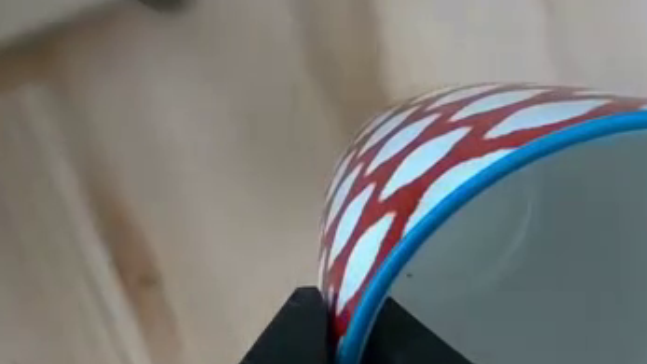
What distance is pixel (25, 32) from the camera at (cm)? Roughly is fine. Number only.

17

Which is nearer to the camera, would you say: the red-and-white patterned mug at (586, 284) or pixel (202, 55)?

red-and-white patterned mug at (586, 284)

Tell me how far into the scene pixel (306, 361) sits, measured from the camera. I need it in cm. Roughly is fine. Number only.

7

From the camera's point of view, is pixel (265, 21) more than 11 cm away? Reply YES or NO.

YES.

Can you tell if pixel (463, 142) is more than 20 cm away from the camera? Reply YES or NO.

NO.

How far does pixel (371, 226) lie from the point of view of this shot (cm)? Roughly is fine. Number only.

10

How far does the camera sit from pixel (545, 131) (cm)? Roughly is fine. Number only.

8

